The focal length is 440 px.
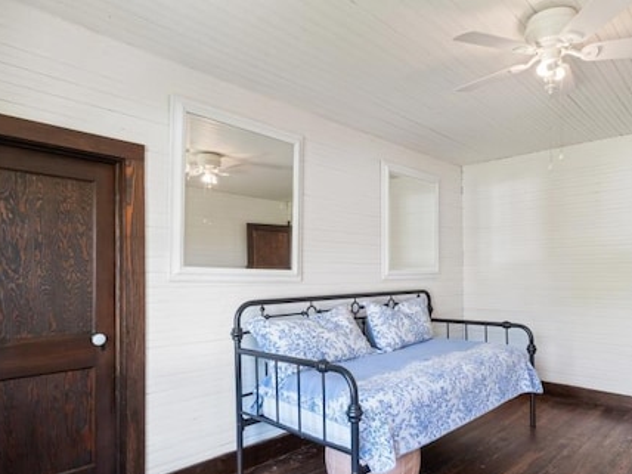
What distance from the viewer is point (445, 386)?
2.40 meters

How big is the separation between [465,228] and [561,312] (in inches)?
54.4

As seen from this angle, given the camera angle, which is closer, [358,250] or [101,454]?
[101,454]

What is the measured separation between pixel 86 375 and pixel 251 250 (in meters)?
1.18

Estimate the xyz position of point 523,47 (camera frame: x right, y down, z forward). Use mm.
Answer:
(996, -898, 2043)

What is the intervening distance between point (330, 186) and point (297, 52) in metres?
1.17

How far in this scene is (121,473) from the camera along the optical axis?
2.45 metres

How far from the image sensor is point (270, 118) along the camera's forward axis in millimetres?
3213

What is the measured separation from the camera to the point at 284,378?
101 inches

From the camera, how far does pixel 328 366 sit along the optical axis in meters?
2.10

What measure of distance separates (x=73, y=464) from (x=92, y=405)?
301mm

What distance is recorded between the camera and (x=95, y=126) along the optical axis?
8.13 ft

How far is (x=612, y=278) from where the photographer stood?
3729 mm

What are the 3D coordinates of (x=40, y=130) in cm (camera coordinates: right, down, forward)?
(-129, -49, 231)

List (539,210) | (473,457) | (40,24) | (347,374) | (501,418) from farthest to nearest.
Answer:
(539,210), (501,418), (473,457), (40,24), (347,374)

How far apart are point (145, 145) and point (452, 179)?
3293 mm

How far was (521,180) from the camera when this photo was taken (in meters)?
4.42

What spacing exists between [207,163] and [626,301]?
3712 millimetres

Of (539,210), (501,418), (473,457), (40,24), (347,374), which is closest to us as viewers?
(347,374)

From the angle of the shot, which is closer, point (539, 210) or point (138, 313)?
point (138, 313)

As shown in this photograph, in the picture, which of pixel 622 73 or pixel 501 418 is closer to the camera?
pixel 622 73

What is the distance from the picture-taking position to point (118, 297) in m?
2.55

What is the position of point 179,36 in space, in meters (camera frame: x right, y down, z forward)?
(-0.69, -1.04, 2.47)
